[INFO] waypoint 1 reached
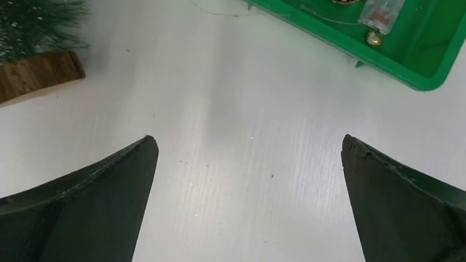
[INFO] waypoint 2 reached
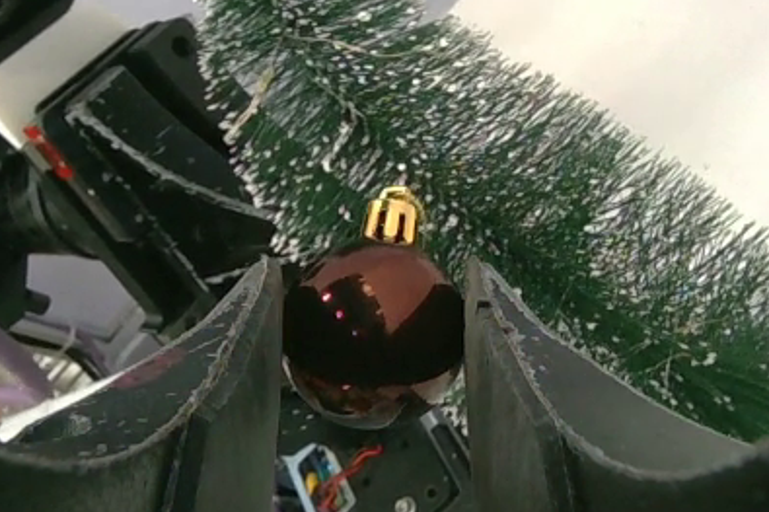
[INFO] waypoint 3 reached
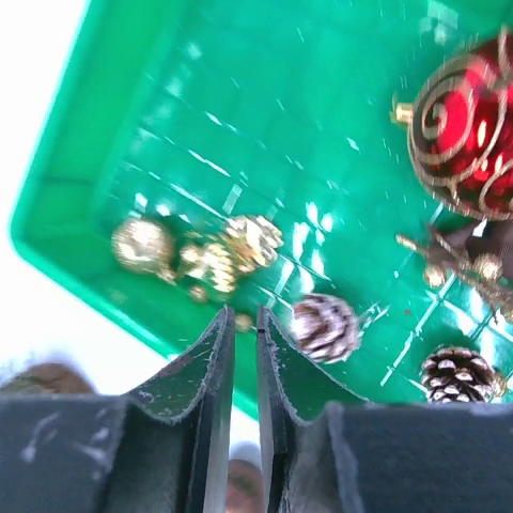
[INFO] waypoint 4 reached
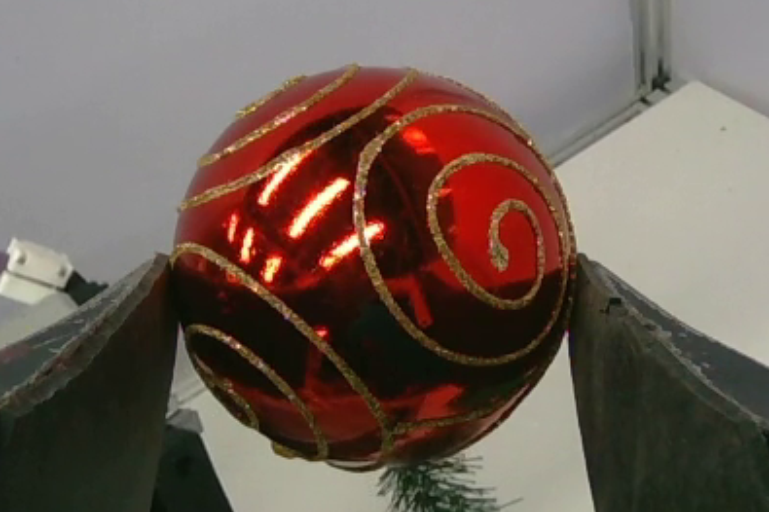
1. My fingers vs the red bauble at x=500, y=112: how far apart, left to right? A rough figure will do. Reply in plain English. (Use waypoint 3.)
Relative to the jaws, the side-to-side position of the red bauble at x=500, y=112 is 10 centimetres right.
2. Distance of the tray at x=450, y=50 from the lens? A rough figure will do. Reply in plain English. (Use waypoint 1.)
The camera is separated from the tray at x=450, y=50 by 27 centimetres.
